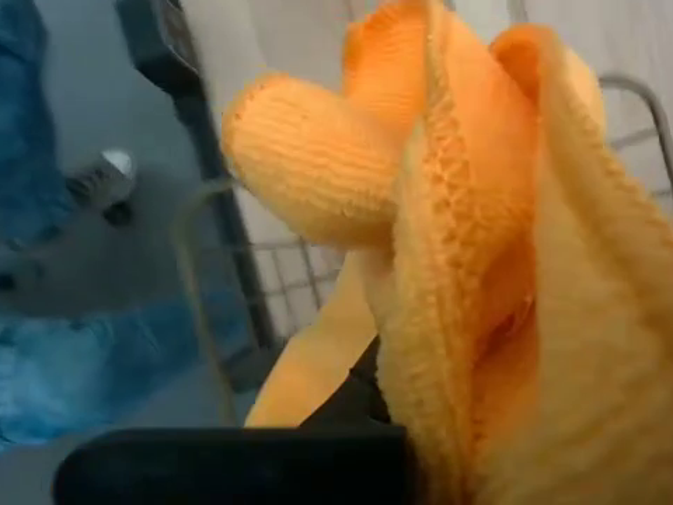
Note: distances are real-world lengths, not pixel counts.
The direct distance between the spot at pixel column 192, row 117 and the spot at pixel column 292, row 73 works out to 0.08 m.
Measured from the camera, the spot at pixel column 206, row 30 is 0.33 m away.
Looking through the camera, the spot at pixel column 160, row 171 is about 0.36 m away.
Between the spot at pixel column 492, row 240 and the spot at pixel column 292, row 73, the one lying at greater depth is the spot at pixel column 292, row 73.
